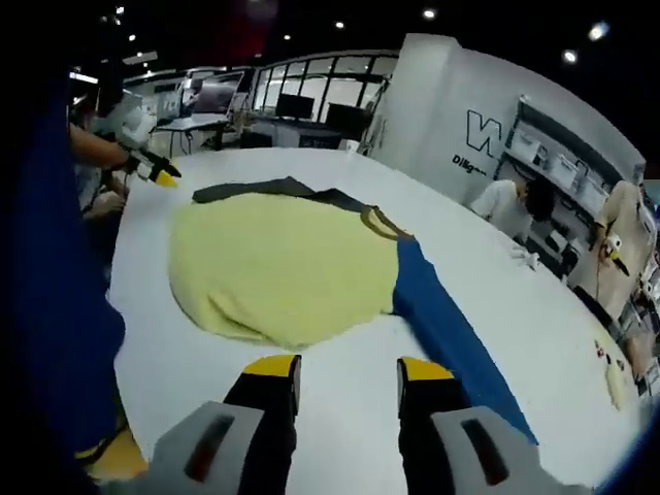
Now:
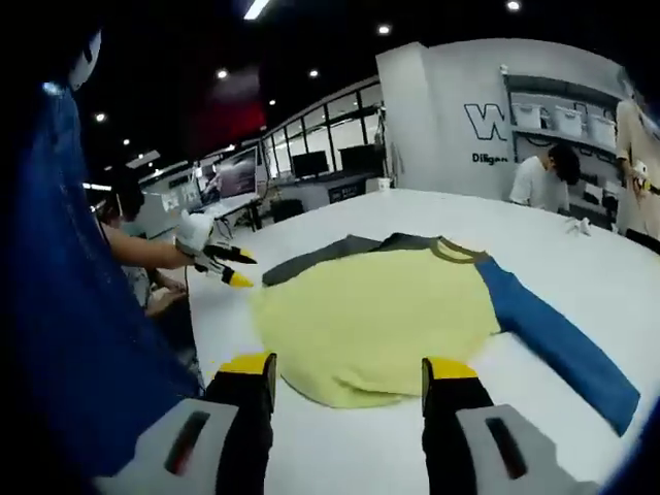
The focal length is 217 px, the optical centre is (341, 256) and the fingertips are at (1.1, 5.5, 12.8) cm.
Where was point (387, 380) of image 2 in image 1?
[258, 318]
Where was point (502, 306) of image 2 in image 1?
[405, 291]
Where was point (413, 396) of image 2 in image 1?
[273, 341]
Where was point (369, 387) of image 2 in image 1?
[239, 319]
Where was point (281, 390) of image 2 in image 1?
[165, 298]
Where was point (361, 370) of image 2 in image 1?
[238, 302]
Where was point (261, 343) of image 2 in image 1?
[169, 254]
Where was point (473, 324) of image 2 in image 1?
[367, 298]
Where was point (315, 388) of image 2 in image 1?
[191, 303]
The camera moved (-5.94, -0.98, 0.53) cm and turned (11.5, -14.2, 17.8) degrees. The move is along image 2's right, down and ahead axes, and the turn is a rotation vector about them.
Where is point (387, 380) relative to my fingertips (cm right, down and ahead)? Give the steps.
In image 1: (258, 318)
Lens distortion: too large to triangulate
Depth ≈ 20.9 cm
Right of the camera ≈ 5.1 cm
Down from the camera ≈ 13.8 cm
From the fingertips = (right, down, depth) − fingertips = (5.1, 13.8, 20.9) − (1.1, 5.5, 12.8) = (4.0, 8.3, 8.1) cm
Between the fingers? no
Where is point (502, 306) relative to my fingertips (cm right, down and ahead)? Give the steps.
In image 1: (405, 291)
Lens distortion: too large to triangulate
Depth ≈ 25.8 cm
Right of the camera ≈ 24.5 cm
Down from the camera ≈ 7.7 cm
From the fingertips = (right, down, depth) − fingertips = (24.5, 7.7, 25.8) − (1.1, 5.5, 12.8) = (23.4, 2.2, 13.0) cm
Between the fingers? no
